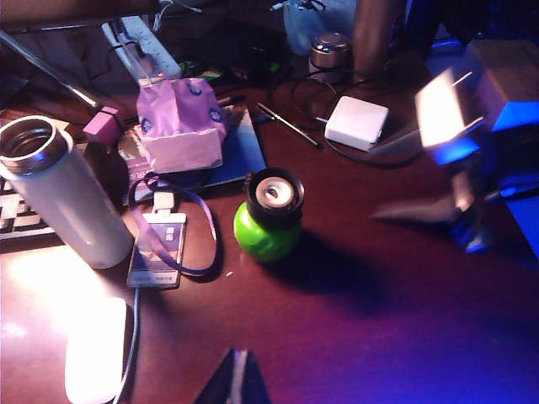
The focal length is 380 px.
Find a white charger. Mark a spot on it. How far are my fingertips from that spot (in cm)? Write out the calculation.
Where the fingertips would meet: at (239, 356), depth ≈ 9.5 cm
White charger: at (354, 125), depth ≈ 57.6 cm
Forward = object depth - fingertip depth = 57.6 - 9.5 = 48.1 cm
Right of the fingertips ≈ 12.7 cm
Down from the fingertips ≈ -15.4 cm
Straight-line distance = sqrt(forward^2 + right^2 + down^2) = sqrt(48.1^2 + 12.7^2 + (-15.4)^2) = 52.1 cm
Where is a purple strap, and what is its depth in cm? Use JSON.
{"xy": [152, 239], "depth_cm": 49.3}
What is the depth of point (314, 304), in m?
0.447
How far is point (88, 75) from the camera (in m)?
0.721
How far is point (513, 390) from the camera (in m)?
0.391
